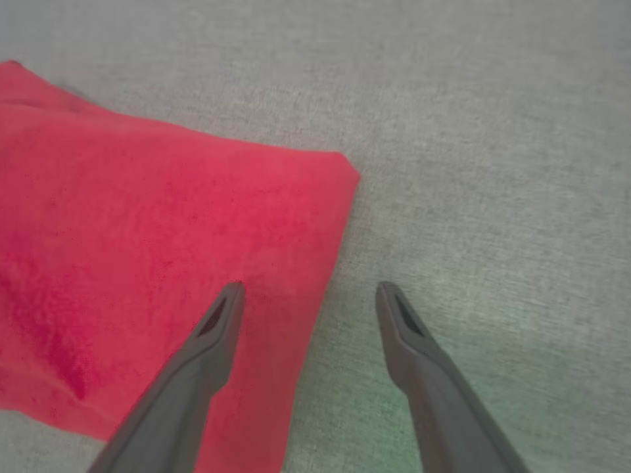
**Quick one: depth of the spot at pixel (x=522, y=46)?
Options: 17.7 centimetres | 37.8 centimetres**
17.7 centimetres

**Which one is more in the foreground, the spot at pixel (x=521, y=278) or the spot at pixel (x=590, y=34)?
Options: the spot at pixel (x=590, y=34) | the spot at pixel (x=521, y=278)**
the spot at pixel (x=521, y=278)

**Depth to the spot at pixel (x=575, y=215), please.
Options: 30.9 centimetres | 6.7 centimetres | 14.4 centimetres**
14.4 centimetres

**please estimate depth for the spot at pixel (x=436, y=146)
Options: 16.1 centimetres | 31.5 centimetres**
16.1 centimetres

